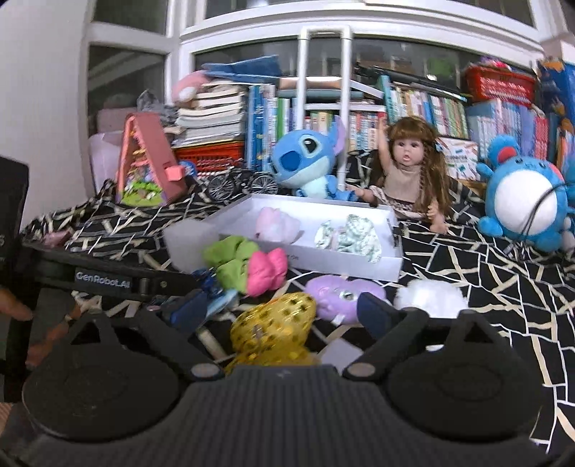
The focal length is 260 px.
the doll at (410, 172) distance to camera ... 49.8 cm
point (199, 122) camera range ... 64.5 cm
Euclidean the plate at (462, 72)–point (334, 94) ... not in frame
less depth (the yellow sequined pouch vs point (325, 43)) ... the yellow sequined pouch
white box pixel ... (345, 264)
